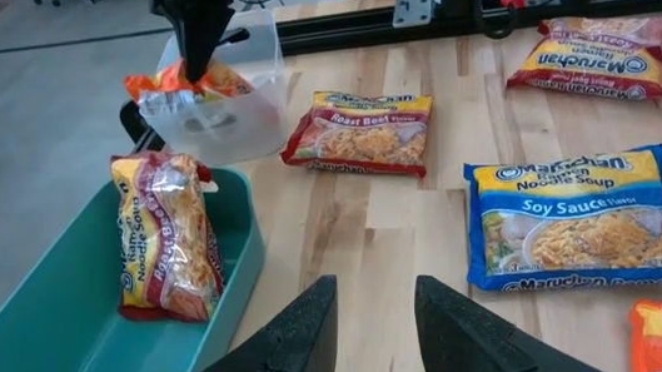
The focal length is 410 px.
What sign is the maroon packet near [162, 233]'s horizontal offset from centre if leftward counts as positive, positive or negative? positive
Which vertical edge of the picture, left or right, is furthest from the green bin near [68, 330]? right
Would it be wrong to say the part of the green bin near [68, 330] is in the left half of the picture? no
